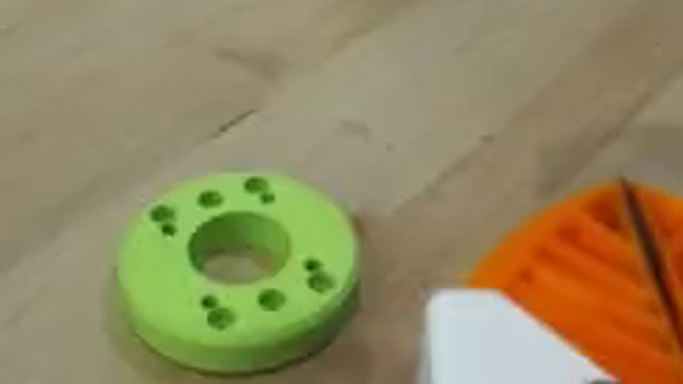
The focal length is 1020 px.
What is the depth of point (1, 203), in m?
0.420
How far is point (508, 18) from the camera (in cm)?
53.8
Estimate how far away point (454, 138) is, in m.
0.462
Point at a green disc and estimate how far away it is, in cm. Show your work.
Position in the image: (239, 262)
Opposite edges: (118, 273), (356, 273)
Size in the image = 356 - 118 = 238 px
Real size ≈ 8.6 cm
Depth = focal length * real size / size in the image = 1020 * 8.6 / 238 = 36.9 cm
